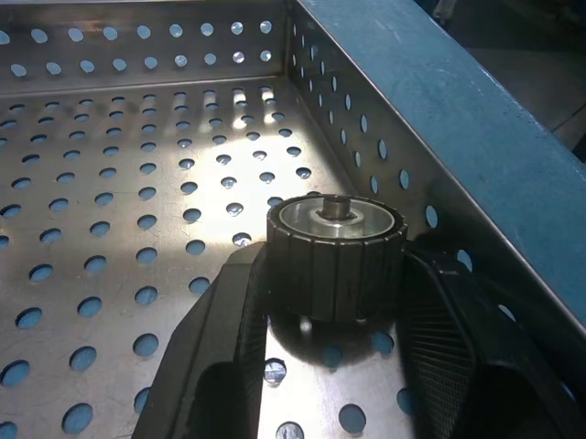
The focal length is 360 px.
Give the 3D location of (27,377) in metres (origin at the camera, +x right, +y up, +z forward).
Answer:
(-0.073, -0.043, 0.097)

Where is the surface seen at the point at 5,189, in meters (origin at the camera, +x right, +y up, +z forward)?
(-0.119, 0.014, 0.146)

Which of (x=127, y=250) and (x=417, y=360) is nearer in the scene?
(x=417, y=360)

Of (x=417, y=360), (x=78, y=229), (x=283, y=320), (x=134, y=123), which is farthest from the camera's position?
(x=134, y=123)

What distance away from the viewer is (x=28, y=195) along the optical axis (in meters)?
0.14

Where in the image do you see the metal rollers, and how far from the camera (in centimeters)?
[335, 254], 9.0 centimeters

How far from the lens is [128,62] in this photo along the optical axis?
0.19 m

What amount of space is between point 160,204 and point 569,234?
147 mm

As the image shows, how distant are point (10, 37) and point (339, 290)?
203 millimetres

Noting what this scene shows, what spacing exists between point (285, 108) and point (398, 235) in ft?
0.41

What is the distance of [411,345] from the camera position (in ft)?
0.29

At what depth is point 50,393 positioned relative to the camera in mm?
94

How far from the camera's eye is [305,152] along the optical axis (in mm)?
169

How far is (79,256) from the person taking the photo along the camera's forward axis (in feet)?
0.41

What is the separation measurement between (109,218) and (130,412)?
0.07m

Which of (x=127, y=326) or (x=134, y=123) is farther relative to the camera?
(x=134, y=123)

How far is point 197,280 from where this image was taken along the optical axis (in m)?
0.12

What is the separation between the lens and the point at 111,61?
0.629 feet
